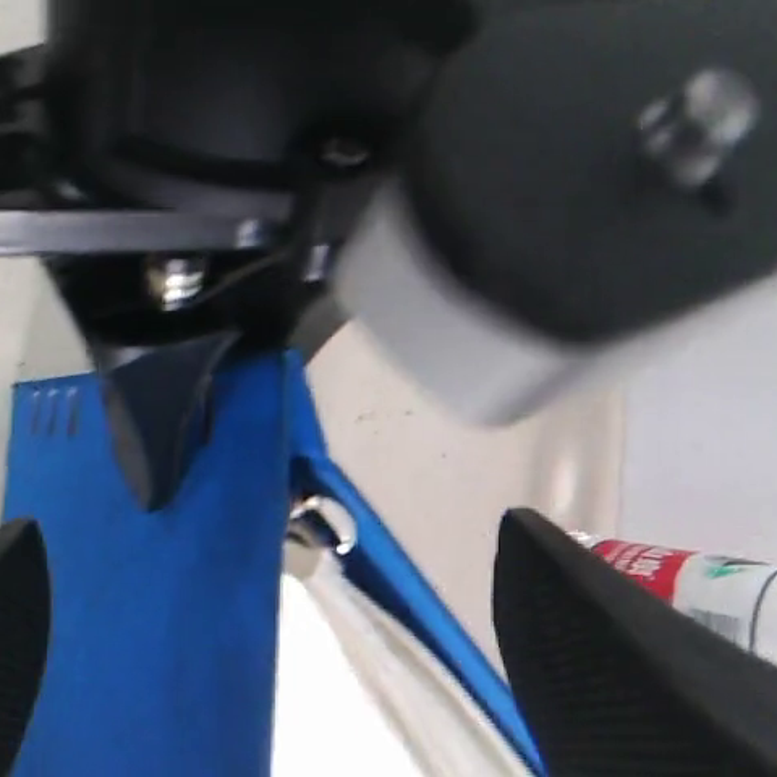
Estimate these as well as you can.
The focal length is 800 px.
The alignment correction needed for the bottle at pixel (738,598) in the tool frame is 19.5 cm to the right and 14.0 cm down.
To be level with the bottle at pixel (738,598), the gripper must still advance 17.5 cm.
